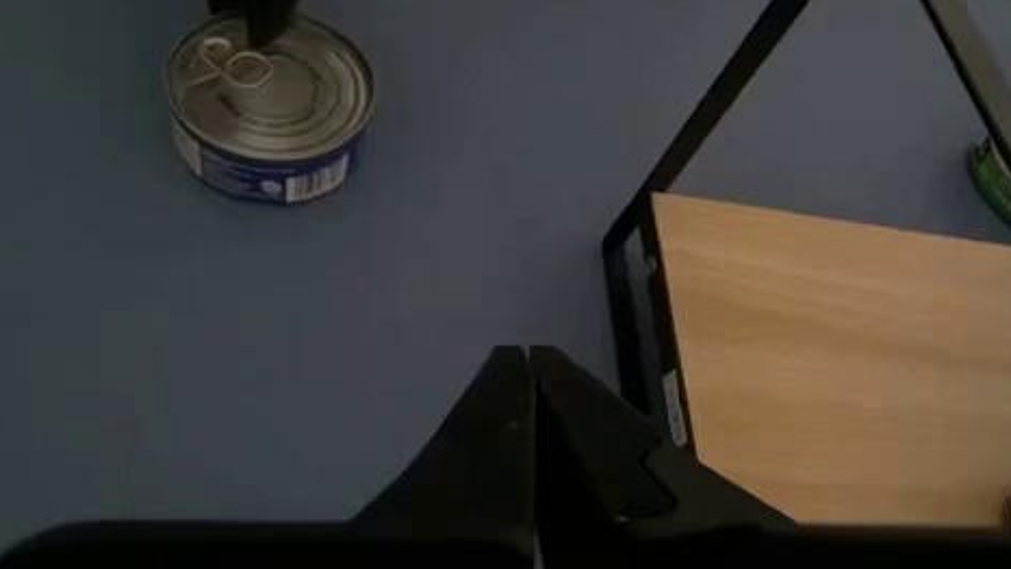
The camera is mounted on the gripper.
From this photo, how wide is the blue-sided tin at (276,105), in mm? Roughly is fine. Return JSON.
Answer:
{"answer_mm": 79}
